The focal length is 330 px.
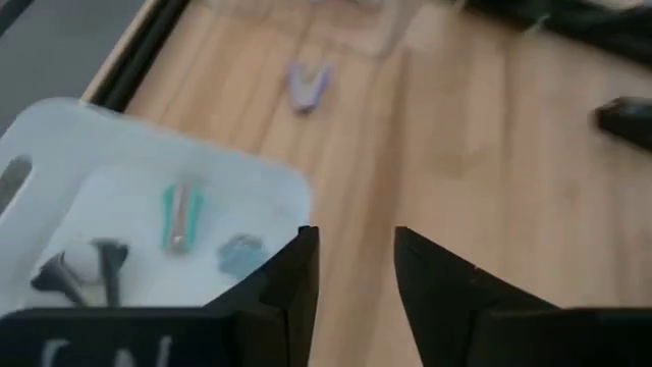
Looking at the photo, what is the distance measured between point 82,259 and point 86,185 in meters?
0.07

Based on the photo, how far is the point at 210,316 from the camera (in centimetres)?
3.5

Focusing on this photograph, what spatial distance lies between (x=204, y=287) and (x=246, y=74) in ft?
0.70

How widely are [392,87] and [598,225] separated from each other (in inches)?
10.81

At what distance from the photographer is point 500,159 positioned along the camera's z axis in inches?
14.47

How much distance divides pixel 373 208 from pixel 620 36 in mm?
454

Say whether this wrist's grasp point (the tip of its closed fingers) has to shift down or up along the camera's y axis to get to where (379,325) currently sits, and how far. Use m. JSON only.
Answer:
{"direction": "down", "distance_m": 0.100}

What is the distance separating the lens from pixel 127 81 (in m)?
0.30

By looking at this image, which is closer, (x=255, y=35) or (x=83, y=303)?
(x=83, y=303)

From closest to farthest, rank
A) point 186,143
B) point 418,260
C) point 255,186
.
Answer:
point 418,260 < point 186,143 < point 255,186

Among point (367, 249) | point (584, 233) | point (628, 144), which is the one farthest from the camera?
point (628, 144)

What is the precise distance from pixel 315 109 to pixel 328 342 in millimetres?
222

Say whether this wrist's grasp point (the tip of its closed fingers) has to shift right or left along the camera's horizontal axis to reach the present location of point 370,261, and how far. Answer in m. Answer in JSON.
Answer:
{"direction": "right", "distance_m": 0.028}

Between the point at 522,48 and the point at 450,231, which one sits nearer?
the point at 450,231

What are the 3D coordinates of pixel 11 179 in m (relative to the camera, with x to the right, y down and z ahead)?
(-0.209, -0.004, 0.215)

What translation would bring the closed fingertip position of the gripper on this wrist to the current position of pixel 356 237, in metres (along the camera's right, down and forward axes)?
(0.015, 0.028, 0.197)

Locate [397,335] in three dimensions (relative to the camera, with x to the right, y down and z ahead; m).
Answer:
(0.060, 0.128, 0.282)

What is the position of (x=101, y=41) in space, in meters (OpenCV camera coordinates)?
(-0.886, -0.567, 1.272)

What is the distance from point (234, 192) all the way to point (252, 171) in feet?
0.14

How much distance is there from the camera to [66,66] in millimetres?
1211

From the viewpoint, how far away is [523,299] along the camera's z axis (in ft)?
0.20

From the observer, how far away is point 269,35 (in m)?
0.37

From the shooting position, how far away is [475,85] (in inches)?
15.71

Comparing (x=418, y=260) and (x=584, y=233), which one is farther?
(x=584, y=233)

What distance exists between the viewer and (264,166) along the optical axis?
230 mm

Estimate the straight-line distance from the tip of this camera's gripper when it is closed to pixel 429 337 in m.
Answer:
0.04

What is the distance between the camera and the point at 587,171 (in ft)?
1.26
